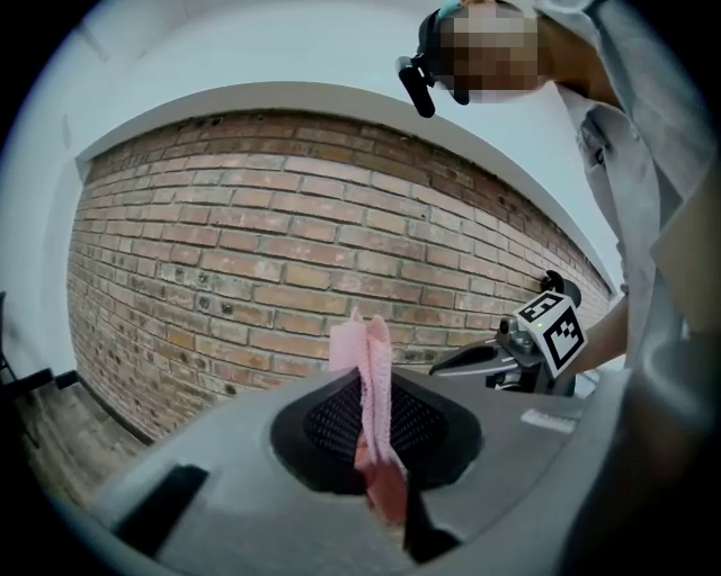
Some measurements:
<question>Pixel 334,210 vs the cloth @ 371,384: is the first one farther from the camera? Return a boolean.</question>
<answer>True</answer>
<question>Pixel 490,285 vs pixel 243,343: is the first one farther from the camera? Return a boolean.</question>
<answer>True</answer>
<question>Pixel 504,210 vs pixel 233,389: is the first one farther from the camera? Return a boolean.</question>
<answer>True</answer>
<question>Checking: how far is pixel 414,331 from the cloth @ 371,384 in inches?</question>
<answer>15.9</answer>
